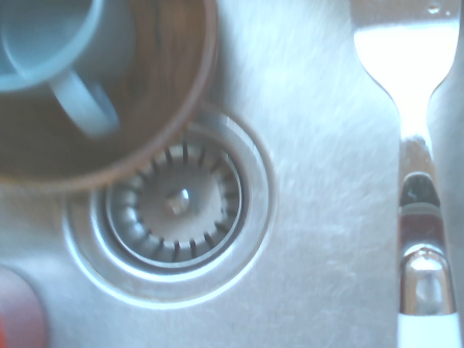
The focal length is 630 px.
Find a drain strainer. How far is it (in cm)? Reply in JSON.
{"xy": [173, 214], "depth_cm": 36.8}
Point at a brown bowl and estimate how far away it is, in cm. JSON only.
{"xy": [22, 145], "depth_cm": 33.4}
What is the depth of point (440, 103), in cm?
34.5
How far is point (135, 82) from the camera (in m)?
0.342
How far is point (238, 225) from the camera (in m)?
0.354
